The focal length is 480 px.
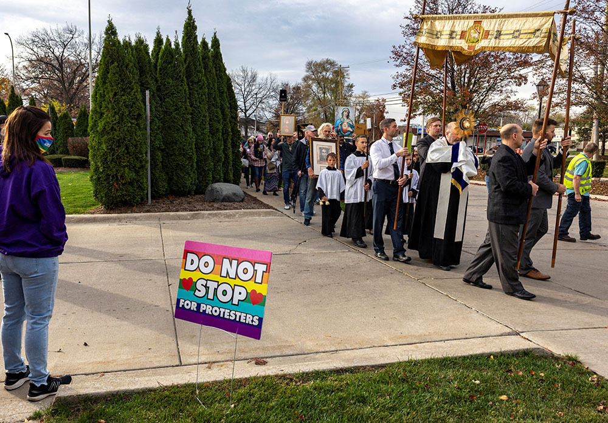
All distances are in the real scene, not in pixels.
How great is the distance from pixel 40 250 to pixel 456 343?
335cm

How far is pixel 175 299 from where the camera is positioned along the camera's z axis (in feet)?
17.1

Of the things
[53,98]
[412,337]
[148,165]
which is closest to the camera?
[412,337]

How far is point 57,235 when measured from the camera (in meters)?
3.07

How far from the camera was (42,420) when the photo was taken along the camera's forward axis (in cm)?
290

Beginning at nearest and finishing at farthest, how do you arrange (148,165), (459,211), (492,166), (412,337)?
(412,337) → (492,166) → (459,211) → (148,165)

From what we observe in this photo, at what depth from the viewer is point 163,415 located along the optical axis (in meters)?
2.97

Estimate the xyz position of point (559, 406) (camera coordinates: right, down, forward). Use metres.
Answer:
(1.70, 1.30, 3.20)

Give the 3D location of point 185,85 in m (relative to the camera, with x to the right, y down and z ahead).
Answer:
(-3.12, -3.31, 12.62)

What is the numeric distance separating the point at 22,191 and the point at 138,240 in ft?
17.1

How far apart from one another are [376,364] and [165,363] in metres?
1.65

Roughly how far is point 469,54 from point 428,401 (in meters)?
5.28

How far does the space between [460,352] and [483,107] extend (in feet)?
97.5

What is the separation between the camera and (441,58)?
26.0ft

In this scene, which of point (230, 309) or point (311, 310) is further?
point (311, 310)

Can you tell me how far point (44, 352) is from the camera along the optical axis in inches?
125

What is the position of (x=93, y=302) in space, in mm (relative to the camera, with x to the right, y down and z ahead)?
(-2239, 966, 5090)

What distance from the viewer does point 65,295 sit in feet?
17.4

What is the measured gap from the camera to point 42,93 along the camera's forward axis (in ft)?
177

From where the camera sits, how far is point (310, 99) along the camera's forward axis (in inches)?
2657

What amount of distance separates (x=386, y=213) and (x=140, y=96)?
21.7ft

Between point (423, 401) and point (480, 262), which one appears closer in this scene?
point (423, 401)

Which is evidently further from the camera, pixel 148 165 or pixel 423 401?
pixel 148 165
